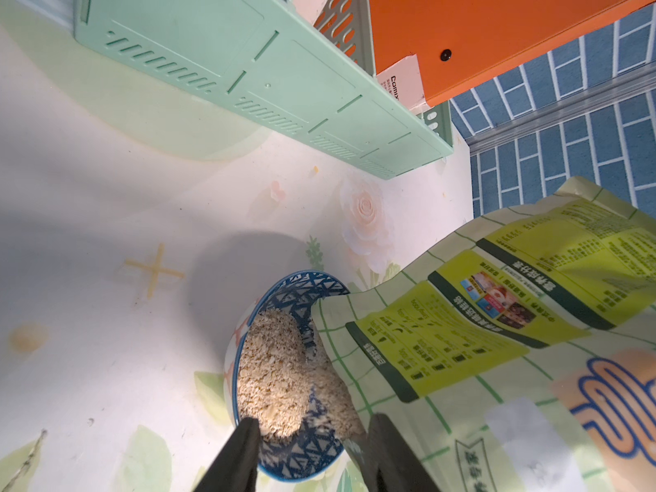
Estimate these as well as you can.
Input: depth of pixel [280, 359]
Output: From the lens, pixel [280, 359] is about 19.3 centimetres away.
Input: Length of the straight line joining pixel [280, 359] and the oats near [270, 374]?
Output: Measured in 3D, the distance from pixel [280, 359] to the oats near [270, 374] is 1.2 centimetres.
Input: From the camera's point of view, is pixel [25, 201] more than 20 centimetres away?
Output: no
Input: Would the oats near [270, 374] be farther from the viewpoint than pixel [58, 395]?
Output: yes
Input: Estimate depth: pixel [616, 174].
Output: The estimated depth of pixel [616, 174] from the camera is 55.9 centimetres.
